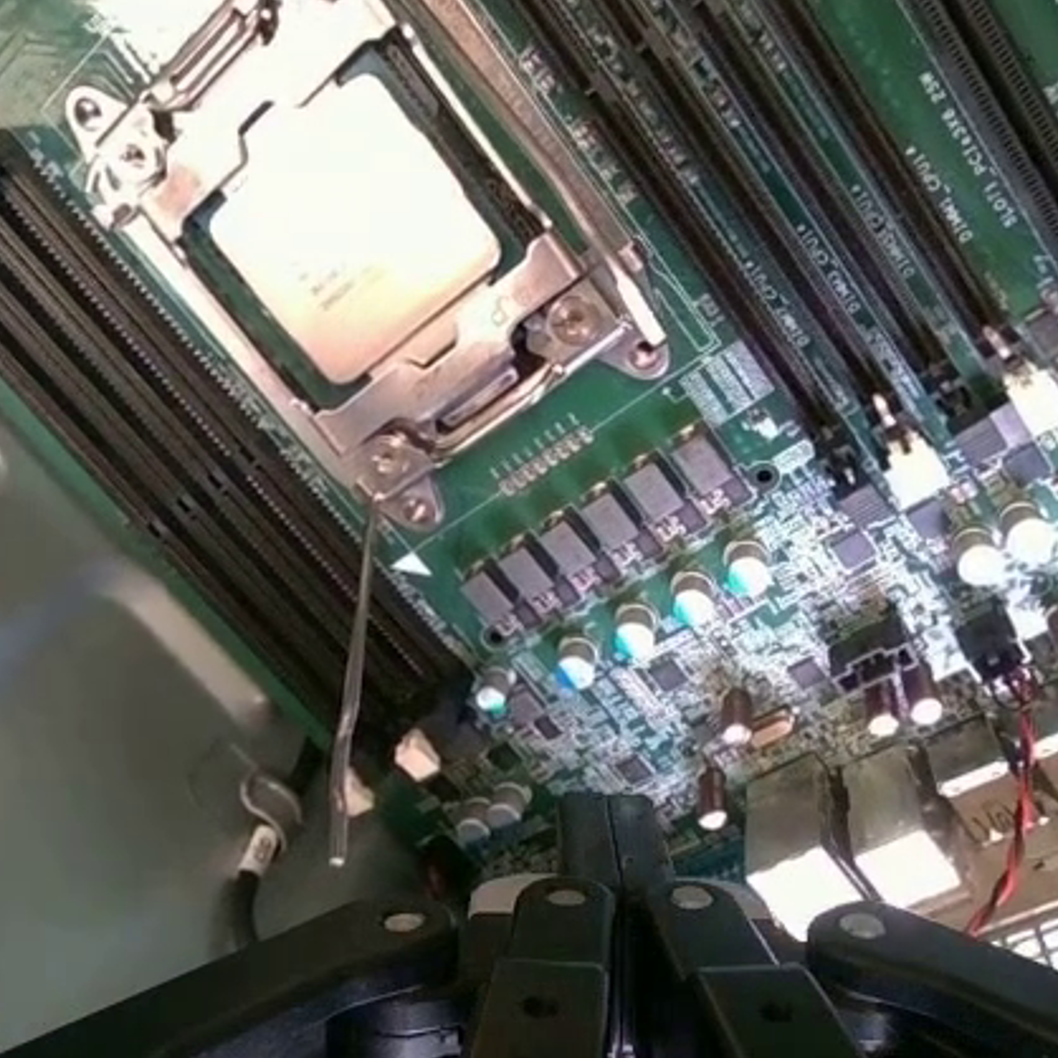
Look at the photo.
Tell me if the cpu at (350, 221) would slide into a 1.1 inches opening without touching the sides. No
